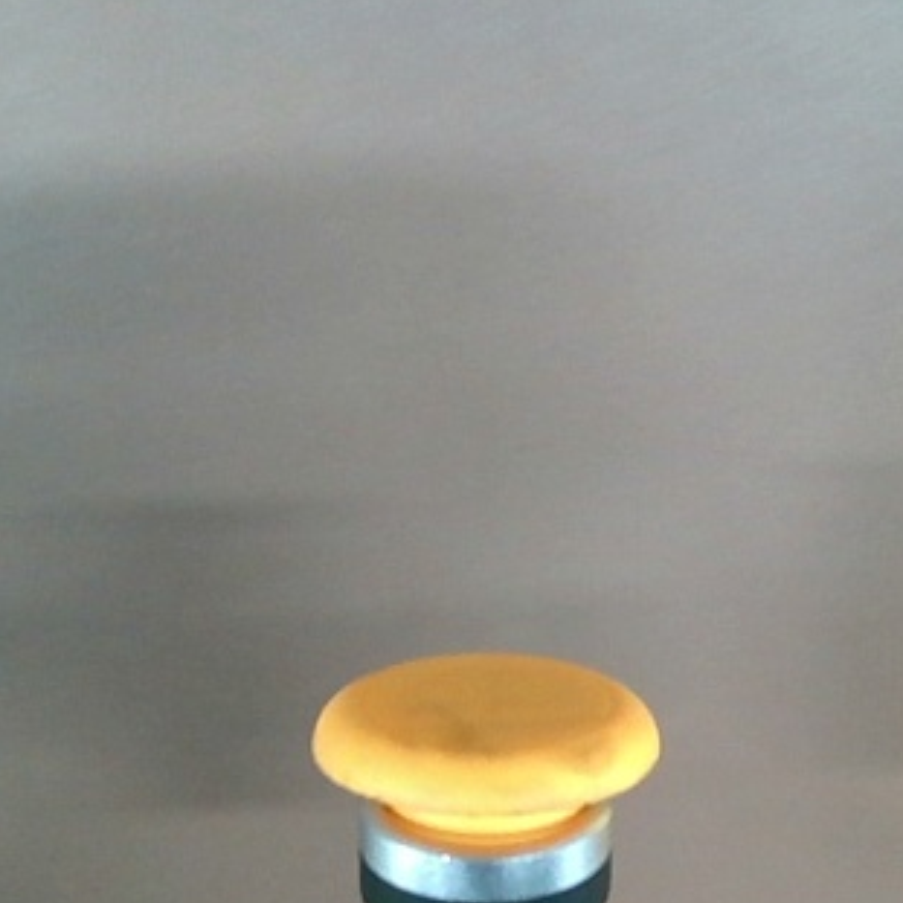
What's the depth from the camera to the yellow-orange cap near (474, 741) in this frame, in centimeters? 12.1
